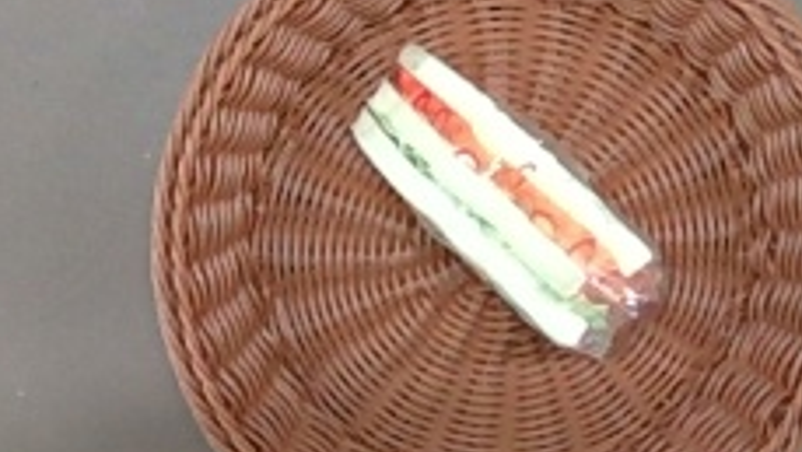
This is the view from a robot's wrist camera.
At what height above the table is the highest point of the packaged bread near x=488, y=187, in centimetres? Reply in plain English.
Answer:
Its top is 12.8 centimeters up.
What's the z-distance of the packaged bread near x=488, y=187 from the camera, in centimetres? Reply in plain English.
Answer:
That's 51.4 centimeters.
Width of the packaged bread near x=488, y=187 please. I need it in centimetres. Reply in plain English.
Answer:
That'd be about 5.3 centimeters.
